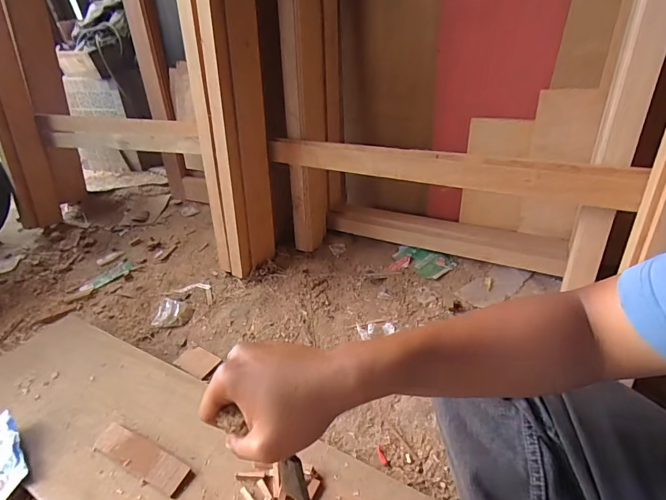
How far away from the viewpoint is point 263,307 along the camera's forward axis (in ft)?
3.213

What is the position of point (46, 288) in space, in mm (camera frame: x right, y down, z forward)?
(-844, 113, 1142)

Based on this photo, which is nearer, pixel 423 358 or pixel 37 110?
pixel 423 358

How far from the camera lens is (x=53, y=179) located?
1445 millimetres

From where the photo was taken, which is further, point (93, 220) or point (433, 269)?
point (93, 220)

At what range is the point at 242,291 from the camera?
1029mm

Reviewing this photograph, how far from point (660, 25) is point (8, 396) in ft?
4.342

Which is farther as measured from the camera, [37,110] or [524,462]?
[37,110]

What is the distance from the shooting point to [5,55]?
1.221 m

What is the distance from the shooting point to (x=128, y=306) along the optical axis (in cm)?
102.3

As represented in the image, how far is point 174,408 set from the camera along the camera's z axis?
2.326 feet

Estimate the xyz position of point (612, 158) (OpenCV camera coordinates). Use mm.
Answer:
(510, -166, 723)

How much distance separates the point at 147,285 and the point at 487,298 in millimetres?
898

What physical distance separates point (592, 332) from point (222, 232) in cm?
86.8

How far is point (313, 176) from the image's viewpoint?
102.3cm

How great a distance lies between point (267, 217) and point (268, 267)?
0.145 metres

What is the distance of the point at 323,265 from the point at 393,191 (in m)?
0.302

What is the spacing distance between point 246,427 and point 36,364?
789mm

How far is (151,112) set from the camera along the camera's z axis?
1.372 meters

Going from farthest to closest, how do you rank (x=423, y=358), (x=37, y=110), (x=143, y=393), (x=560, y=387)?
1. (x=37, y=110)
2. (x=143, y=393)
3. (x=560, y=387)
4. (x=423, y=358)

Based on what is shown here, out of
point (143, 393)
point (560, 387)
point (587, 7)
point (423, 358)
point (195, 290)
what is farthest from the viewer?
point (195, 290)

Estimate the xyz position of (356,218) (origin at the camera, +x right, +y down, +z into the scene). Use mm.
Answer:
(67, -91, 1150)

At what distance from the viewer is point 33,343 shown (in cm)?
88.0
